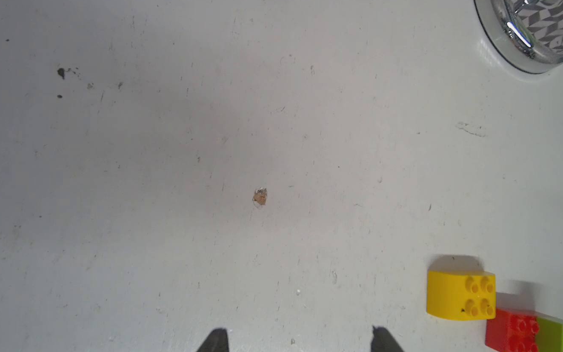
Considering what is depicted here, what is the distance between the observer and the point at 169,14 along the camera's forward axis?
18.6cm

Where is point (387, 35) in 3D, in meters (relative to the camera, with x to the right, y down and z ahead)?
(0.091, -0.113, 0.242)

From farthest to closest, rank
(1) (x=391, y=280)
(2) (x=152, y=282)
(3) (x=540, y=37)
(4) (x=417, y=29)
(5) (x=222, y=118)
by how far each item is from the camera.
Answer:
(3) (x=540, y=37)
(4) (x=417, y=29)
(1) (x=391, y=280)
(5) (x=222, y=118)
(2) (x=152, y=282)

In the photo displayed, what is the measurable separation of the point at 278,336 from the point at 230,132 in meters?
0.13

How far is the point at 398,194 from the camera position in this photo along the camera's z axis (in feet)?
0.76

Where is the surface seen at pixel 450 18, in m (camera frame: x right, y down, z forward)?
(0.160, -0.141, 0.268)

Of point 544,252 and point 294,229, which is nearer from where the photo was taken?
point 294,229

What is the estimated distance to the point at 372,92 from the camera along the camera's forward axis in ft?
0.76

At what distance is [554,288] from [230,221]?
33.0 centimetres

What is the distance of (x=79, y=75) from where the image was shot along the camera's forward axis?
6.58 inches

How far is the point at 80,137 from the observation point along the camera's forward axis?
0.17 metres

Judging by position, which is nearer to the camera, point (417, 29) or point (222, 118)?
point (222, 118)

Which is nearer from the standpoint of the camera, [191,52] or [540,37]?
[191,52]

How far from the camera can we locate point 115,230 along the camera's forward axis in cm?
16.7

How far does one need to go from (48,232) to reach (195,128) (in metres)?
0.10

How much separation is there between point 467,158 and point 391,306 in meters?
0.14

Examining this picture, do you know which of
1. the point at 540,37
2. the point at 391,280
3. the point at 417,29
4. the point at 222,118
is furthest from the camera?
the point at 540,37

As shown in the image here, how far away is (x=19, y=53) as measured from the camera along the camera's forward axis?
0.521ft

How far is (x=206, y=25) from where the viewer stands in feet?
0.63

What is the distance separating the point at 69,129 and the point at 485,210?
1.080 ft

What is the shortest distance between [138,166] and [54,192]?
0.04 metres

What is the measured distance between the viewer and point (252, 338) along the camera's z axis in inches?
7.39

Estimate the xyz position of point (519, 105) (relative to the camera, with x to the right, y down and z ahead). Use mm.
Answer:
(242, -68, 289)
